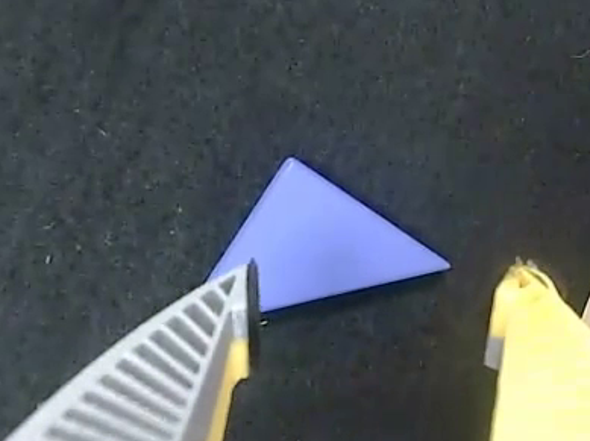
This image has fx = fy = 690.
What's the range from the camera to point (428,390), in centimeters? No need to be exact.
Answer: 17 centimeters, roughly.
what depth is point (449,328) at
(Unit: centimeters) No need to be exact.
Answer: 17 centimeters.
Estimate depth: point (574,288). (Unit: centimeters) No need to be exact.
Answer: 18 centimeters, roughly.
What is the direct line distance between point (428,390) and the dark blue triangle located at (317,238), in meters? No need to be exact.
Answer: Around 0.05 meters.
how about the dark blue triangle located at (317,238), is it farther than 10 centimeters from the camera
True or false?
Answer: True
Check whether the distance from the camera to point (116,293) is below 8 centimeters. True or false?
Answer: False
